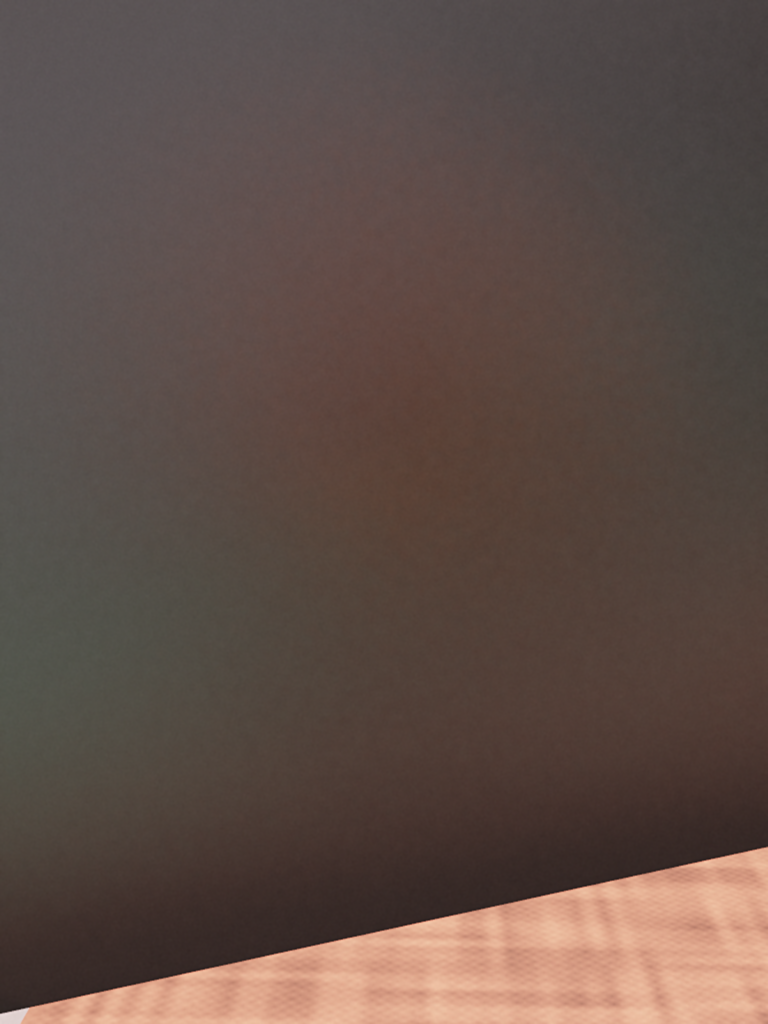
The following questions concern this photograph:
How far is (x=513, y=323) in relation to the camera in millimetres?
143

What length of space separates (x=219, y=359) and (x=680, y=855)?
8.1cm

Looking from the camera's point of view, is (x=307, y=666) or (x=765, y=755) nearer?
(x=307, y=666)

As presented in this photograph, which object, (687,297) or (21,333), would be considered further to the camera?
(687,297)

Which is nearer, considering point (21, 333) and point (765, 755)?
point (21, 333)

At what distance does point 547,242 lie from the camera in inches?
5.66

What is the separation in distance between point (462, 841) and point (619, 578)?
0.033 meters

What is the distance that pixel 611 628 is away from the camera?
0.154m

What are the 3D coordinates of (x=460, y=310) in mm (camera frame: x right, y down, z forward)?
(8, -20, 140)

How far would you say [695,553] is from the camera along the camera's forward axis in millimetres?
158

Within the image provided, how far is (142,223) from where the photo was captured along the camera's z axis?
125 millimetres

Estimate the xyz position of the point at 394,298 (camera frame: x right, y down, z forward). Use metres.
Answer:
(0.001, -0.021, 0.137)

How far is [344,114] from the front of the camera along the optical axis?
132 millimetres

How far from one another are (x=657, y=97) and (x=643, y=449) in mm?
38

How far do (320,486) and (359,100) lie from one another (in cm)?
3.7

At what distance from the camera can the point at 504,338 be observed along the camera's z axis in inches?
5.63

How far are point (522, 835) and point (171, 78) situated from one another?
8.7cm

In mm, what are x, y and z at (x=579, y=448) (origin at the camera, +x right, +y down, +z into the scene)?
(21, -7, 149)

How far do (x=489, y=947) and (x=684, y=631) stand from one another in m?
0.042

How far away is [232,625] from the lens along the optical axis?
134 mm

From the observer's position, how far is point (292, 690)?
138 millimetres
